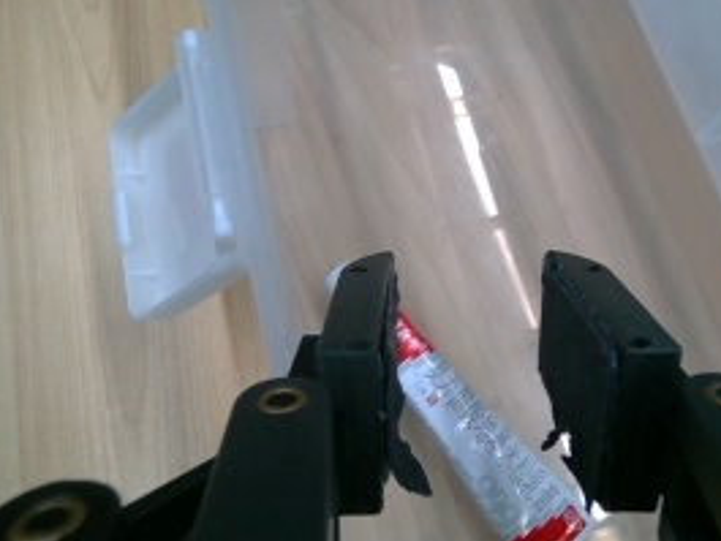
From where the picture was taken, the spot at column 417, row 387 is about 8.3 inches away.
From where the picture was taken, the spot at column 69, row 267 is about 9.5 inches away.
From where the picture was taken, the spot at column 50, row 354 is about 9.1 inches away.
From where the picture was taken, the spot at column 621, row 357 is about 2.7 inches away.
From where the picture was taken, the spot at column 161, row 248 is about 7.1 inches away.
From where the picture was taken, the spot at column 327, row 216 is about 10.0 inches away.
